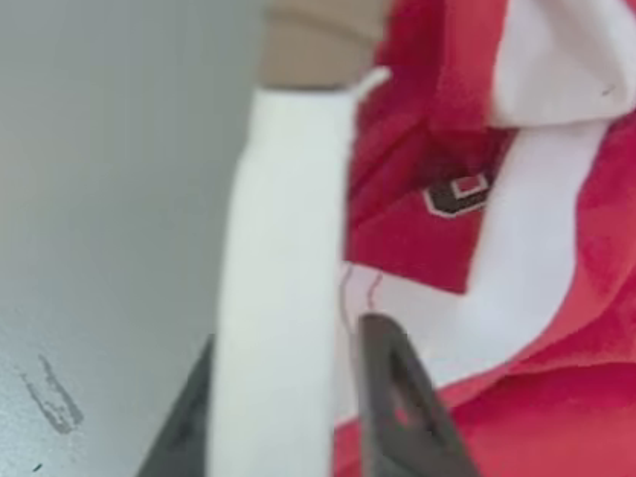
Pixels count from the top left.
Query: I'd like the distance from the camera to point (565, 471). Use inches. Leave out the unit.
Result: 5.8
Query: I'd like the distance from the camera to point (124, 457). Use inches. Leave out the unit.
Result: 8.6
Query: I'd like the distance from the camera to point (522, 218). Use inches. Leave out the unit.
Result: 4.7
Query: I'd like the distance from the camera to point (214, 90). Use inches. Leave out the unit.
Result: 7.8
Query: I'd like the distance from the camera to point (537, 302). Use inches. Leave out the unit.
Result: 4.6
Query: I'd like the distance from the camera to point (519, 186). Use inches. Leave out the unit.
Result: 4.8
